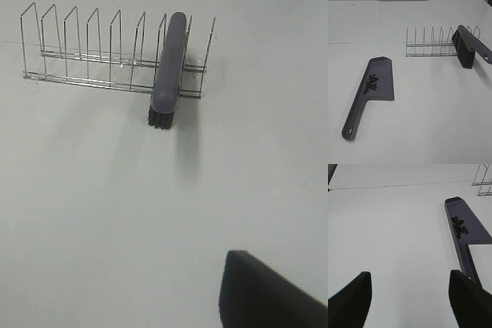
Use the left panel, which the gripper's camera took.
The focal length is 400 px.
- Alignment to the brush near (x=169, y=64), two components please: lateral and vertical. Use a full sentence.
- Lining up the fingers on the brush near (x=169, y=64) means moving them 8.8 centimeters right and 2.2 centimeters up.
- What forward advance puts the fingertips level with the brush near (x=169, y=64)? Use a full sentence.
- Depth-wise, along the approach, the brush near (x=169, y=64) lies in front of the fingers by 41.4 centimeters.
